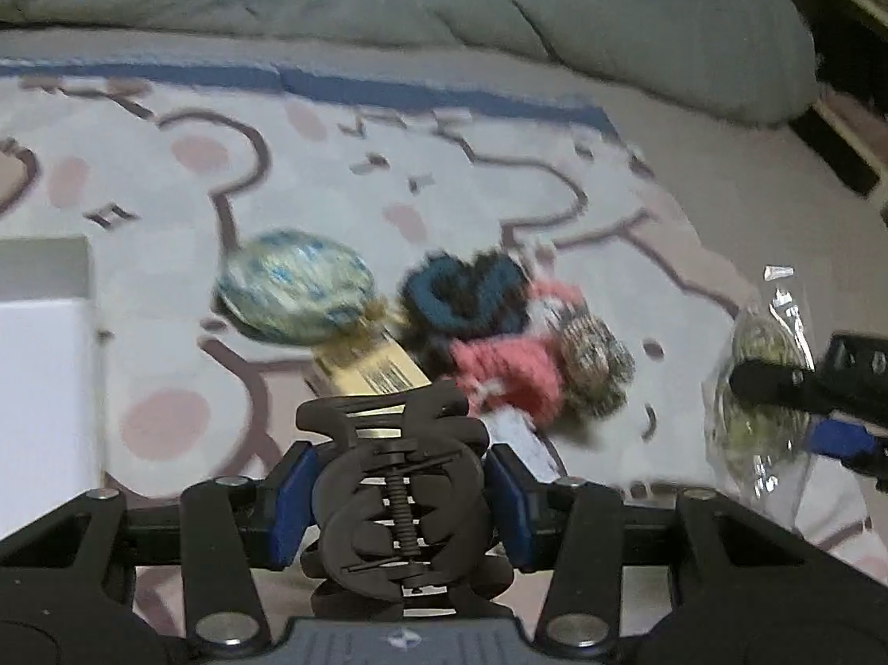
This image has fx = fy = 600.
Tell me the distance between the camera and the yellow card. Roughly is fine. About 13 in
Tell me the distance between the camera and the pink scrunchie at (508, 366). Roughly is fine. About 13 in
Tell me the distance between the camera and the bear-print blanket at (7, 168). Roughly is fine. About 14 in
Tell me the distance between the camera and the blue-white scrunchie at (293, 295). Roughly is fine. About 13 in
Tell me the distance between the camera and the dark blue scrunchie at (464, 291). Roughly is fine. About 14 in
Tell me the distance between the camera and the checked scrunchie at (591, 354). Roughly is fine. About 13 in
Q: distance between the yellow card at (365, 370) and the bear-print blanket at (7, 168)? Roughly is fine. About 12 in
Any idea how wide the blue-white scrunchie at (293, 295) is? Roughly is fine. About 4 in
